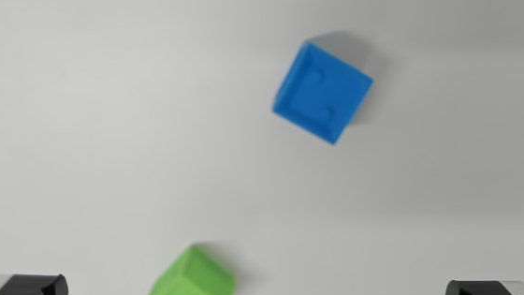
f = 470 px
Ignore everything else; how wide is the glossy blue cube in cm? Tell me briefly.
=> Width-wise, the glossy blue cube comes in at 5.5 cm.
